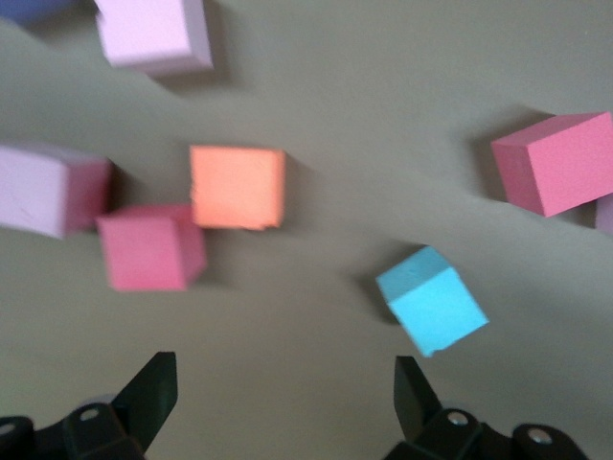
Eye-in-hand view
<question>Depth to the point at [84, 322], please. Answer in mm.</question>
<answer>375</answer>
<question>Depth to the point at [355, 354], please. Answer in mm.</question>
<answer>376</answer>
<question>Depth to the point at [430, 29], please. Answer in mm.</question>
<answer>301</answer>
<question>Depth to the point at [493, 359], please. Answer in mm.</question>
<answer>375</answer>
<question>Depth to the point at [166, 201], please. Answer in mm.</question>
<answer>342</answer>
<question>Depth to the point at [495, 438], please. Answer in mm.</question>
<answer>94</answer>
